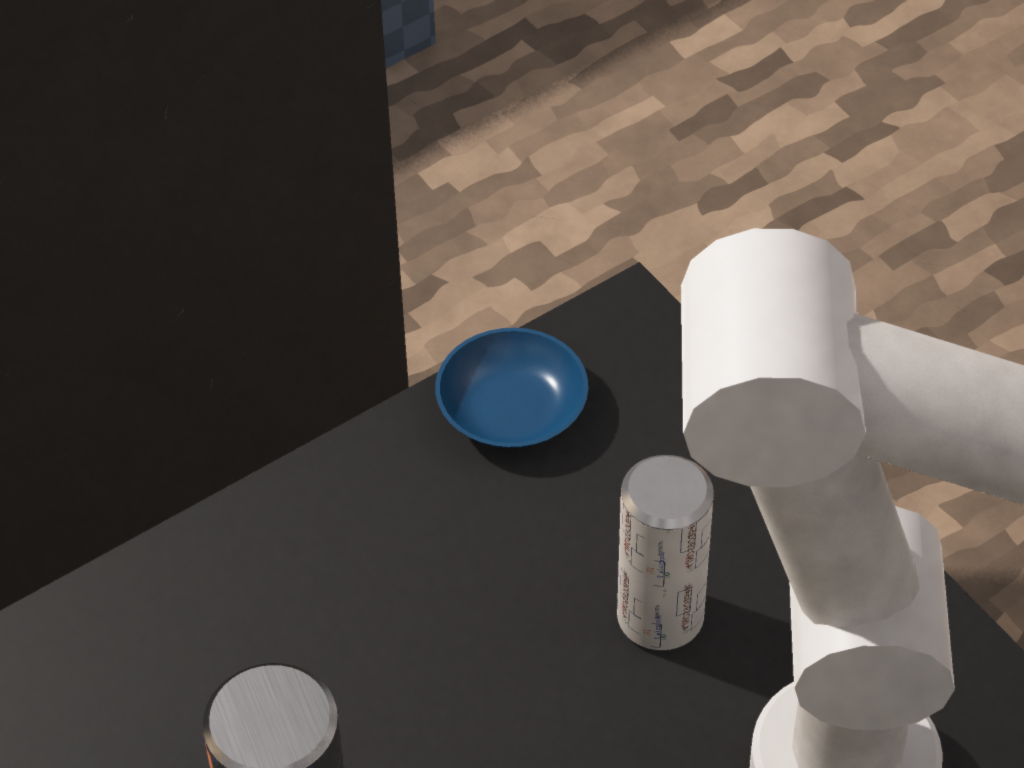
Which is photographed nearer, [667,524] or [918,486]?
[667,524]

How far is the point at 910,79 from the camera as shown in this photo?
295.7cm

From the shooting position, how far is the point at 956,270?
2.773 meters

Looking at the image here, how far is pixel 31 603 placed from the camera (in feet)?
5.228

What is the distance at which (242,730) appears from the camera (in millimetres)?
1406

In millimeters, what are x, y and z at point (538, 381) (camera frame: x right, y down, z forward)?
(17, -2, 1694)

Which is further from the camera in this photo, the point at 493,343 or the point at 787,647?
the point at 493,343

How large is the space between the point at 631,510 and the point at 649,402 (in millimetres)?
226

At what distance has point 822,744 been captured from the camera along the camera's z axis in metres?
1.430

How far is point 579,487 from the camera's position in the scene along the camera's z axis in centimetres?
164.4

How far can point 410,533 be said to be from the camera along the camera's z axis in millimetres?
1623

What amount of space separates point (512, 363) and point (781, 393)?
1.818 feet

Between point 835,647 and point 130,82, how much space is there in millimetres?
778

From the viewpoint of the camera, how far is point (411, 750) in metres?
1.524

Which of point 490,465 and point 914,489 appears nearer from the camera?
point 490,465

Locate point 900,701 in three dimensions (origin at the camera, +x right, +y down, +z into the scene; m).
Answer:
(0.204, 0.167, 1.357)
